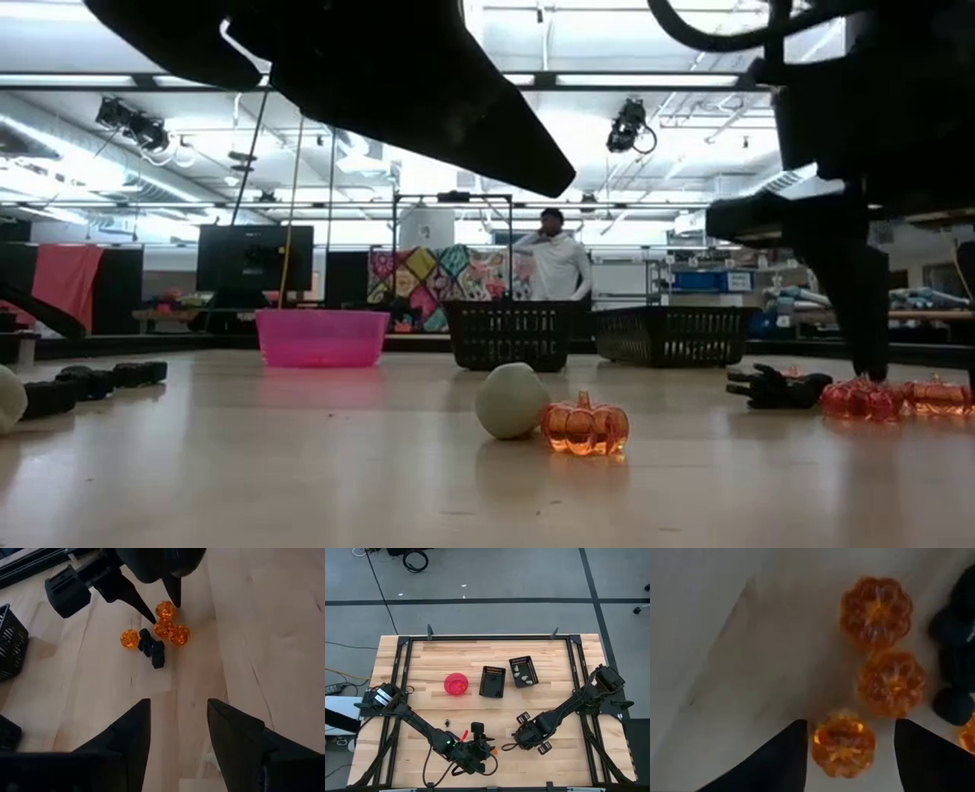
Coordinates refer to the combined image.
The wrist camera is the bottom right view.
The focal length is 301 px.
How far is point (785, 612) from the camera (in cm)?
10.0
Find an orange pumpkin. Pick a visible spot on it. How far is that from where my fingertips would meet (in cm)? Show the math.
Where the fingertips would meet: at (850, 731), depth ≈ 10.9 cm
Orange pumpkin: at (842, 745), depth ≈ 10.3 cm
Forward = object depth − fingertip depth = 10.3 − 10.9 = -0.6 cm
Right of the fingertips ≈ -0.4 cm
Down from the fingertips ≈ 0.4 cm
Total distance = √(forward² + right² + down²) = √((-0.6)² + (-0.4)² + 0.4²) = 0.8 cm
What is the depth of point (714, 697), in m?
0.108
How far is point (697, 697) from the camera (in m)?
0.108
